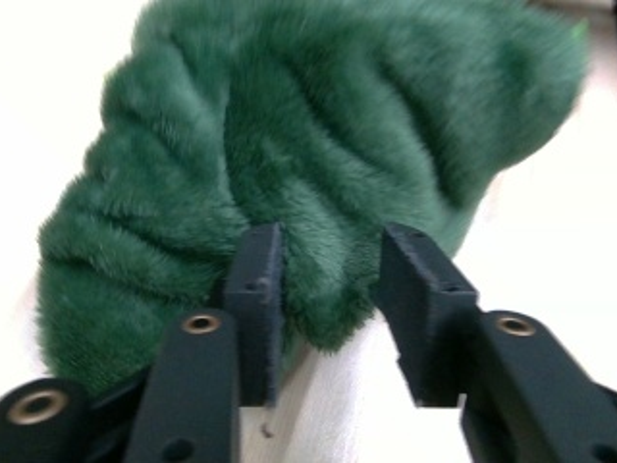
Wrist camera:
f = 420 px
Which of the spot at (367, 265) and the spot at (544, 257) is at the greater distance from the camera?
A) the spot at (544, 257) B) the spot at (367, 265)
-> A
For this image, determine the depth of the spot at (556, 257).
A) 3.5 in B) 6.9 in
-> B
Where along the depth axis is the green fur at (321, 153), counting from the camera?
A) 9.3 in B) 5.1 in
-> B
